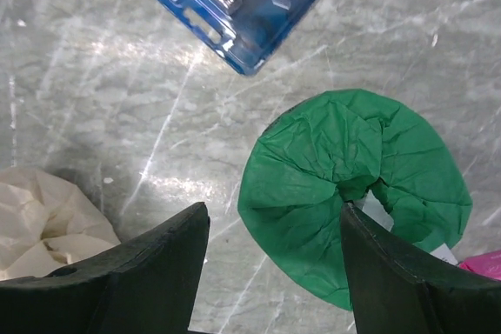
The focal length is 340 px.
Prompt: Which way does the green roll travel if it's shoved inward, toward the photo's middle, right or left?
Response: Left.

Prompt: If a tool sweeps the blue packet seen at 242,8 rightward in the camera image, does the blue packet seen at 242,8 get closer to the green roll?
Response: Yes.

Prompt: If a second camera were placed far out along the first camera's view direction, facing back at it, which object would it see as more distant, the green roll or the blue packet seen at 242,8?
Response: The green roll.

